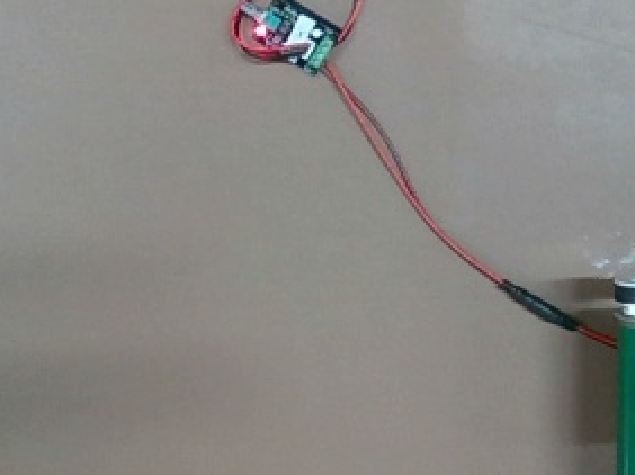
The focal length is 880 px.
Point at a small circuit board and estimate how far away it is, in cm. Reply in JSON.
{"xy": [298, 32], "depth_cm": 56.8}
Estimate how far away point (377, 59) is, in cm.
57.9
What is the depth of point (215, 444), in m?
0.611
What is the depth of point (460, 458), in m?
0.610
